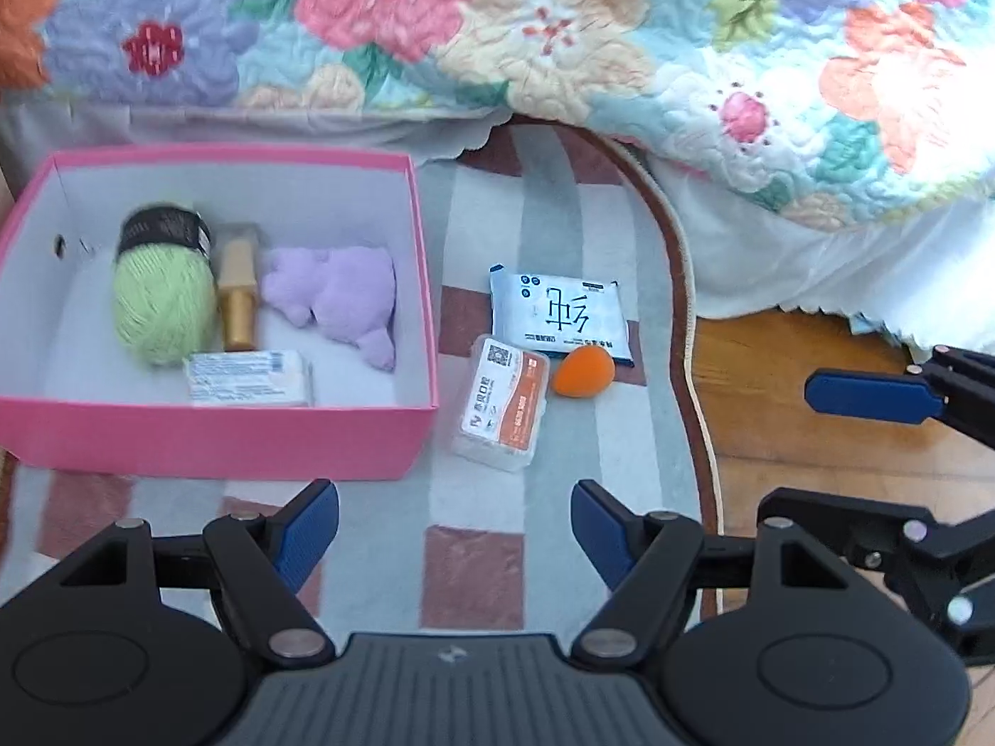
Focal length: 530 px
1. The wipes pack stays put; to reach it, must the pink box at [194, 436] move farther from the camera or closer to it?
Farther.
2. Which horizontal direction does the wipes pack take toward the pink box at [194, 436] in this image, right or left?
Left.
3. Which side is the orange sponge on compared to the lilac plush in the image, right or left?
Right.
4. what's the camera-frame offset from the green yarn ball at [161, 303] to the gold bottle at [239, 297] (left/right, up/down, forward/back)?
1.4 inches right / 0.4 inches up / 2.1 inches forward.
